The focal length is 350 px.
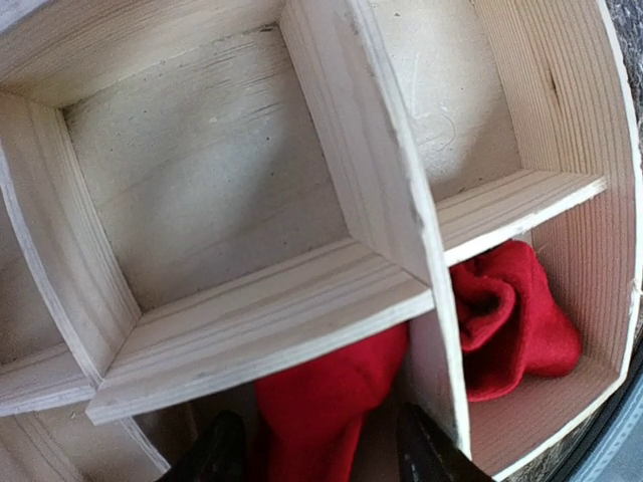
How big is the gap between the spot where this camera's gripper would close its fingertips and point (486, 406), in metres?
0.065

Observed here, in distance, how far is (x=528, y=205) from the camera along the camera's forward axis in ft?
0.263

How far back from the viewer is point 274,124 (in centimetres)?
9.7

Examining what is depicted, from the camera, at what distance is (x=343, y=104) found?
0.069m

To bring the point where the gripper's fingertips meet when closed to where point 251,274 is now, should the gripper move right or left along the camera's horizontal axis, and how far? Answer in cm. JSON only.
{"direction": "left", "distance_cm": 2.1}

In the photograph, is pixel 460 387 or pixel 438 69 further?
pixel 438 69

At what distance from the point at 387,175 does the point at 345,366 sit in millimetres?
46

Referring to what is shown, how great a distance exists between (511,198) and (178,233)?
0.100 metres

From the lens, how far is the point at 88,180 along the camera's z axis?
0.292ft

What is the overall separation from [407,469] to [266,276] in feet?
0.220

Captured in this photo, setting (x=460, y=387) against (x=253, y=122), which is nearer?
(x=460, y=387)

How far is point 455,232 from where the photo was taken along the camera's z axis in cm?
8.1

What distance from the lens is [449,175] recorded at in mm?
112

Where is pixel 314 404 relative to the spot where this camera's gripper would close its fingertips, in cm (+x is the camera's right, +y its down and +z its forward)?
(-0.2, -1.2, -1.1)

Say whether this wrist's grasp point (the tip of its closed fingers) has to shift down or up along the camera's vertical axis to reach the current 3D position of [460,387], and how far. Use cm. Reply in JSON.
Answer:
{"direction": "up", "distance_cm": 2.0}

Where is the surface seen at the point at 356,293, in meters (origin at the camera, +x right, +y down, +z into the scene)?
(0.009, 0.010, 0.068)

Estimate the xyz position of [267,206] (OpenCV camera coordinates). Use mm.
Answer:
(-14, -11, 102)

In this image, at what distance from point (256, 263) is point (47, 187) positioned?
65 millimetres

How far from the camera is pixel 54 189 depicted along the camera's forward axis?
0.229 feet

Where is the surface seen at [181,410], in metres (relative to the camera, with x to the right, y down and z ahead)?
(-0.043, 0.054, 0.098)

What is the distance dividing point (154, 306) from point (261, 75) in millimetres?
79

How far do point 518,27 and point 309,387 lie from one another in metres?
0.128

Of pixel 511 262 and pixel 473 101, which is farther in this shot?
pixel 473 101

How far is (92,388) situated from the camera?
0.207ft

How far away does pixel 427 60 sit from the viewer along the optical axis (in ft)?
0.331
